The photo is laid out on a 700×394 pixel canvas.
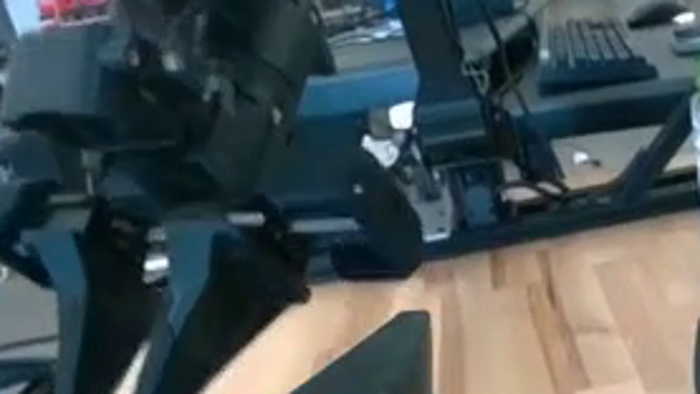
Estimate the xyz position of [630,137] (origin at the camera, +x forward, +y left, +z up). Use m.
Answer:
(0.943, -0.336, 0.072)

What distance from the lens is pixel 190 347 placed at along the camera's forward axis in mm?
287

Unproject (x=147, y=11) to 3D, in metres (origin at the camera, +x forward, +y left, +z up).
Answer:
(0.300, 0.068, 0.064)

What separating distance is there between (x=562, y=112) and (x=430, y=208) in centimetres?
25.8

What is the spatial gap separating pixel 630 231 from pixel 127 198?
54.3 centimetres

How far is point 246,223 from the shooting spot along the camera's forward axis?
1.016 ft

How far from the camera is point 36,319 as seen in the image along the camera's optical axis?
3.299 metres

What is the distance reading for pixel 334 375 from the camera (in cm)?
8.5

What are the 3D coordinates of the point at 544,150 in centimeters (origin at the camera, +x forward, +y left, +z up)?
(95.2, -23.2, 5.6)

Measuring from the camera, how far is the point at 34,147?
30.8 centimetres

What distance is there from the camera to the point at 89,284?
29.6 cm

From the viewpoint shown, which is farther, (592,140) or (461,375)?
(592,140)

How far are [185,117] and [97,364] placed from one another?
8.8 cm

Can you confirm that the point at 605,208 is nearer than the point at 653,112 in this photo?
Yes

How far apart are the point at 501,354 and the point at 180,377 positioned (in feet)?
1.149

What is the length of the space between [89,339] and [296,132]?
0.103 meters

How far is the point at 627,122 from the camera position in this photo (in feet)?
3.148

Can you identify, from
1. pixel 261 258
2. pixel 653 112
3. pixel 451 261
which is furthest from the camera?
pixel 653 112

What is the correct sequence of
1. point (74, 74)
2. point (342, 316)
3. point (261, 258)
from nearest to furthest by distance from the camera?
point (74, 74) → point (261, 258) → point (342, 316)

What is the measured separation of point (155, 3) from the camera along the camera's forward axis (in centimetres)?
30.3

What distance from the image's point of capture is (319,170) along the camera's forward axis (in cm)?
31.4

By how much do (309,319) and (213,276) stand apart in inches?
17.89
